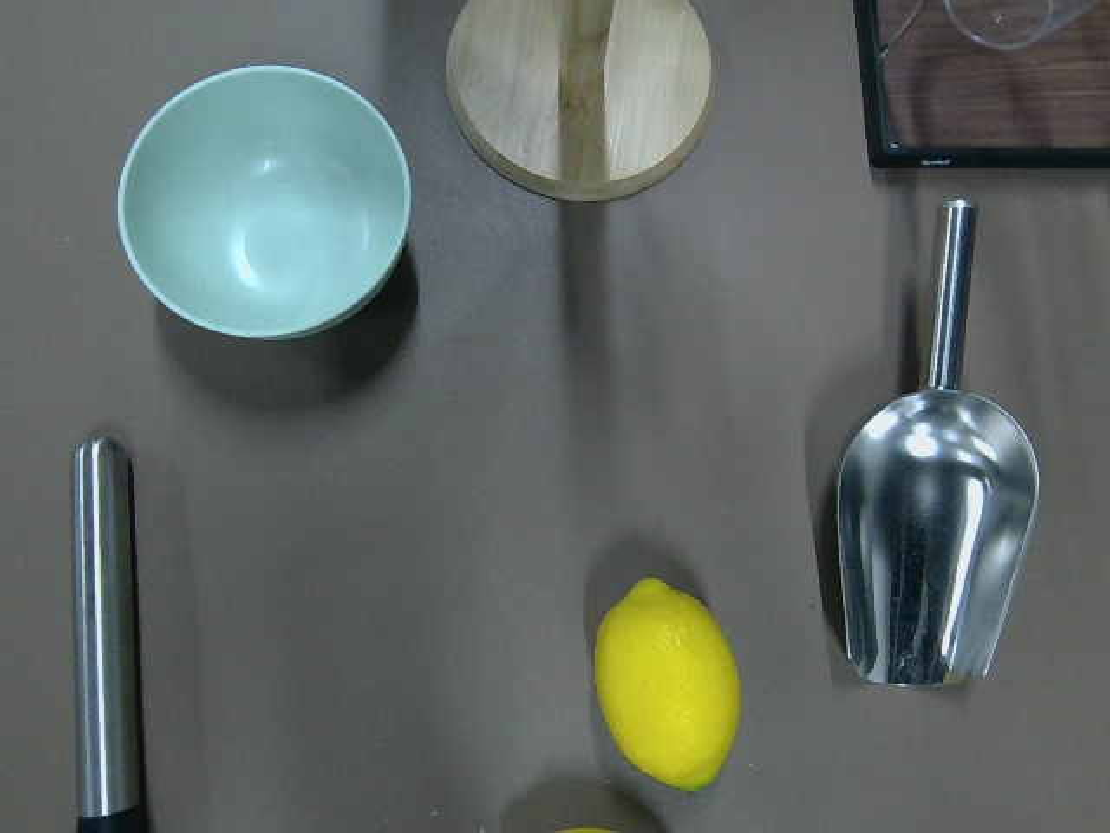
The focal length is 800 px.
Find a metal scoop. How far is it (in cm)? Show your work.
Location: (939, 476)
Edges: (852, 442), (1027, 442)
Size in the image = 1027 - 852 = 175 px
Real size ≈ 8.3 cm
Distance from the camera = focal length * real size / size in the image = 800 * 8.3 / 175 = 37.9 cm
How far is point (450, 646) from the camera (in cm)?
39.7
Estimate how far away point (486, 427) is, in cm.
41.7
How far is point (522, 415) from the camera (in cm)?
41.9
